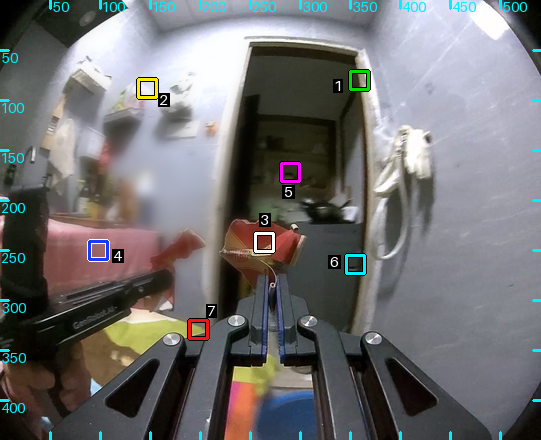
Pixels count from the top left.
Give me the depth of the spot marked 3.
0.131 meters.
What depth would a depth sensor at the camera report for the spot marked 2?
0.918 meters.
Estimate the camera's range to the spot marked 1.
0.911 meters.
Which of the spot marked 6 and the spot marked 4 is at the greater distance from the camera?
The spot marked 6.
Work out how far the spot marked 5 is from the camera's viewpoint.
2.148 meters.
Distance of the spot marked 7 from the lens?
0.491 meters.
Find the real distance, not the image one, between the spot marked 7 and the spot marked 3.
0.488 meters.
